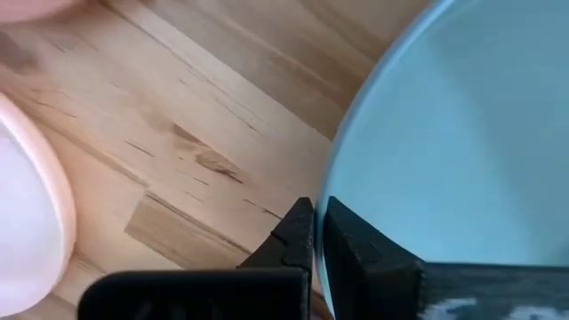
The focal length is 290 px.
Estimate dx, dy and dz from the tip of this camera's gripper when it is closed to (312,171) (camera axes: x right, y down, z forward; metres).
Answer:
(0.003, -0.013, 0.056)

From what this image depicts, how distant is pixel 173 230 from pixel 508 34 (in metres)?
0.210

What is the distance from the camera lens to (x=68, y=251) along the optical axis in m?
0.189

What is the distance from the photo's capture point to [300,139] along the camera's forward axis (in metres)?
0.160

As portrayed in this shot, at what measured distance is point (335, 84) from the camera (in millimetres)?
148

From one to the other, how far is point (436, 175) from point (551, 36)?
7.7cm

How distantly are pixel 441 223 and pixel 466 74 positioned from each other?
0.075 m

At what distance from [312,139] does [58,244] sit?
0.599 feet

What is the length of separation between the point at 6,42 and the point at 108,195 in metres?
0.099

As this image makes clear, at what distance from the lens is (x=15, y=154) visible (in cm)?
18.1

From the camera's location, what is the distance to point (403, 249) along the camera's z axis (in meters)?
0.067

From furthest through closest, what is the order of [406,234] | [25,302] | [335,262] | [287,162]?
1. [25,302]
2. [287,162]
3. [406,234]
4. [335,262]

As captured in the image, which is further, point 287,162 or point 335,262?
point 287,162

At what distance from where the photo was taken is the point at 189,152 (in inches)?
6.65

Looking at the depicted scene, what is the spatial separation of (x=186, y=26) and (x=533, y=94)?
0.172 m

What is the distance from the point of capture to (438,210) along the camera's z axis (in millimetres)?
147

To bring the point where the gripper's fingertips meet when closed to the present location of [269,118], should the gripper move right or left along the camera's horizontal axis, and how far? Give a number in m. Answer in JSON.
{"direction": "left", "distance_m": 0.021}

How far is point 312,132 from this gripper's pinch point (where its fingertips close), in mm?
60

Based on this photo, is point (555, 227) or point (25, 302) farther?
point (25, 302)

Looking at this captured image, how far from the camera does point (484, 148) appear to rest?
0.470 ft

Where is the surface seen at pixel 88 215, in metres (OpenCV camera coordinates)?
(-0.135, 0.037, 0.192)

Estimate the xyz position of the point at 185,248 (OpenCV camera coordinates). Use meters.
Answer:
(-0.070, 0.059, 0.193)

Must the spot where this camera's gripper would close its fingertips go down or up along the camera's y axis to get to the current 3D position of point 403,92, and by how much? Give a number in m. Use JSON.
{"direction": "up", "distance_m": 0.047}

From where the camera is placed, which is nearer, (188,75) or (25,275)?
(188,75)

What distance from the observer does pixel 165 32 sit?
14.7 centimetres

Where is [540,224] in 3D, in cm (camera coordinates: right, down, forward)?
(13.6, 3.4, 15.4)

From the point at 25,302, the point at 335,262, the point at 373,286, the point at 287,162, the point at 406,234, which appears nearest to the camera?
the point at 373,286
